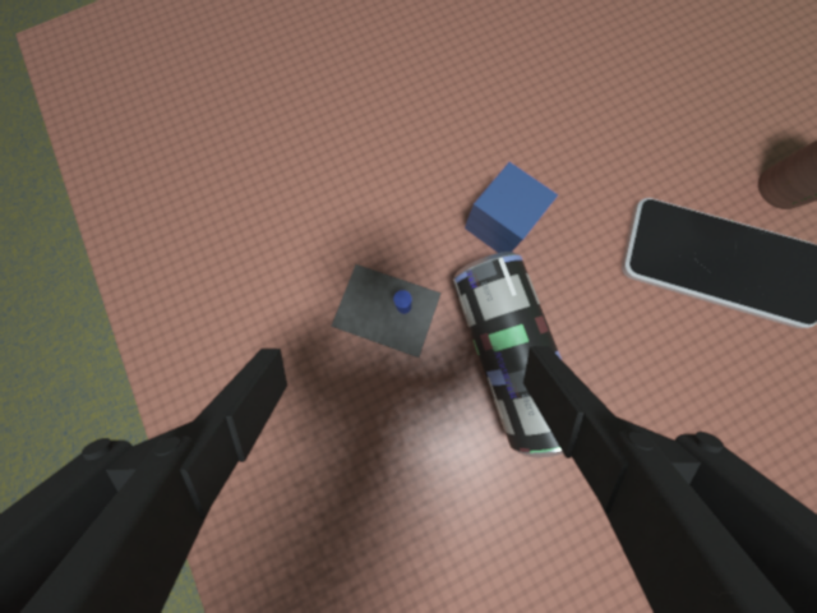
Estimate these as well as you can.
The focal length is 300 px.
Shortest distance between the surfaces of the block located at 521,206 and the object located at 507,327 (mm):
7
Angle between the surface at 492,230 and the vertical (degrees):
0
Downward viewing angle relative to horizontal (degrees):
80
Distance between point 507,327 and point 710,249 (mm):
200
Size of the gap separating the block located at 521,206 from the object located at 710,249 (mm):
78
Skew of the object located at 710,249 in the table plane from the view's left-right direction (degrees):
18
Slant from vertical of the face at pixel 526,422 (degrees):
52
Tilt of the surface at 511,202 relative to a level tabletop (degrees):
0
